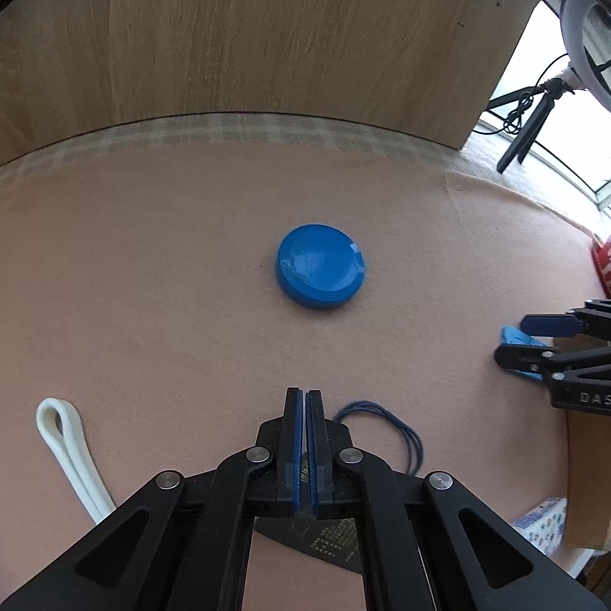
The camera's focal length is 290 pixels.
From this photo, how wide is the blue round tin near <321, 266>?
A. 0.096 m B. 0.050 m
B. 0.050 m
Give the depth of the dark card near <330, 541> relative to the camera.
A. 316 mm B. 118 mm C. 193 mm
B. 118 mm
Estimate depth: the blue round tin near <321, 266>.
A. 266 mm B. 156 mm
B. 156 mm
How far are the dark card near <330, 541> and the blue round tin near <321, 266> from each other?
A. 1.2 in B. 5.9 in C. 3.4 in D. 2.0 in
B. 5.9 in
